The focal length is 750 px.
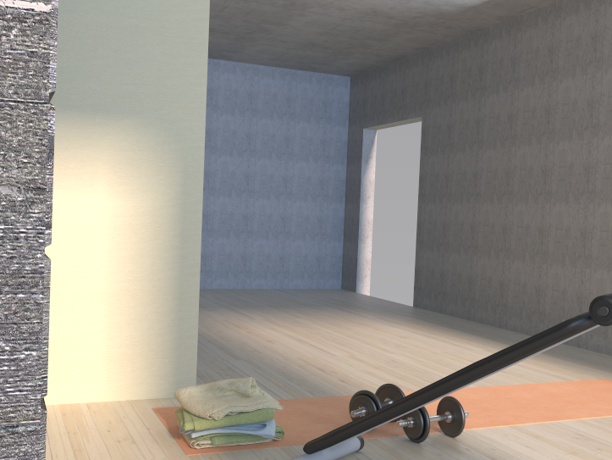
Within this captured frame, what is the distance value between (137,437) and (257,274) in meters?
6.36

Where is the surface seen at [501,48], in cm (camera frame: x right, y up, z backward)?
(178, 165, -679)

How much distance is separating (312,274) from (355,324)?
3143 millimetres

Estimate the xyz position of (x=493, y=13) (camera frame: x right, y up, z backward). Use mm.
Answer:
(1639, 1889, -6521)

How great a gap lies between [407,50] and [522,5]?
2.01 metres

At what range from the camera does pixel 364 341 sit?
5.64 meters

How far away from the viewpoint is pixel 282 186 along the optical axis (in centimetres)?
950

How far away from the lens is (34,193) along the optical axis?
623 millimetres

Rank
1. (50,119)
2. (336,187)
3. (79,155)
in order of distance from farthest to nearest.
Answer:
(336,187), (79,155), (50,119)

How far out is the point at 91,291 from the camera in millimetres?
3582

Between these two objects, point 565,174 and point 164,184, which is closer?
point 164,184

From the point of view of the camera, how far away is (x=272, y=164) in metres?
9.45

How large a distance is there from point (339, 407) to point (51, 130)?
3.17 meters

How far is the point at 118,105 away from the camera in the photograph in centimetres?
360

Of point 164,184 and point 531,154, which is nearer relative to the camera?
point 164,184

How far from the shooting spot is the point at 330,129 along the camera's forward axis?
31.9 ft

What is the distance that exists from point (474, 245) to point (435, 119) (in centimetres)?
151

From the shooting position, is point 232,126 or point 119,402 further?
point 232,126

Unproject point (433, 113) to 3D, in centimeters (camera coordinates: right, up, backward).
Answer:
(134, 121, -784)

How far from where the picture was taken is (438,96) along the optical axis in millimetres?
7776

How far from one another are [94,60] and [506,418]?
8.43ft

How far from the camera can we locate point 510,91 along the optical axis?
6633 millimetres

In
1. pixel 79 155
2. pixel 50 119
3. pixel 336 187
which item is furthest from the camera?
pixel 336 187
